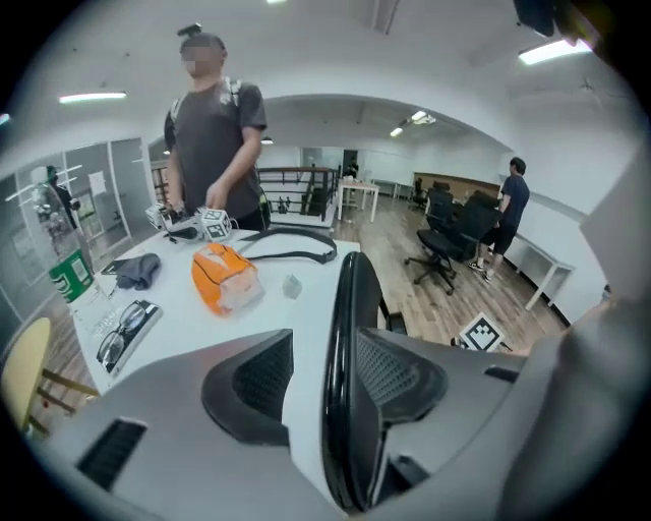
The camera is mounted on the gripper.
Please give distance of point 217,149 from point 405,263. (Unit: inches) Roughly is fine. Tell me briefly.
Point 217,149 and point 405,263 are 81 inches apart.
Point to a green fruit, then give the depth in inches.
I don't see any green fruit in this image.
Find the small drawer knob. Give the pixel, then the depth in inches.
I can't find the small drawer knob in this picture.
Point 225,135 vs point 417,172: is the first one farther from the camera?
No.
